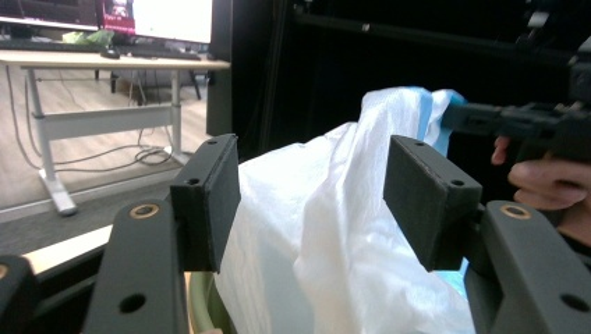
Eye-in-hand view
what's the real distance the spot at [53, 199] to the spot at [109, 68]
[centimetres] roughly 72.7cm
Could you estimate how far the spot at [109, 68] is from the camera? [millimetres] roughly 1295mm
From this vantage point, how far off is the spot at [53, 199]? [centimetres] roughly 147.8cm
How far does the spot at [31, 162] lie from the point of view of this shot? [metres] roughly 1.770m
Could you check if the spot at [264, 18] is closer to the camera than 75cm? no
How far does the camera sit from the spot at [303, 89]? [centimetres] roughly 169.2cm
